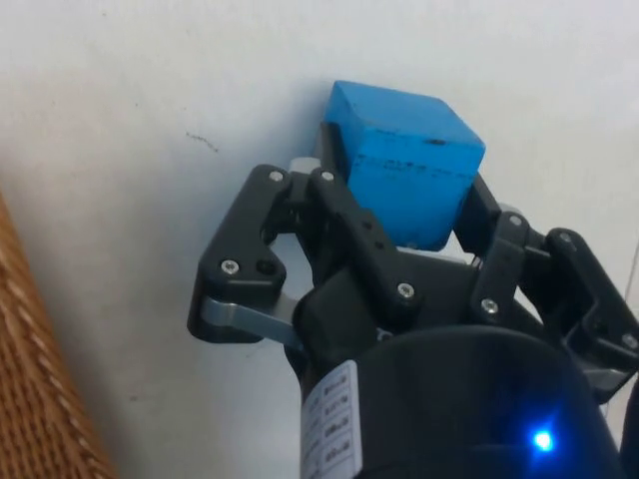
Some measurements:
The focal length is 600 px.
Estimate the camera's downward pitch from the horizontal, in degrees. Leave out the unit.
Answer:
55
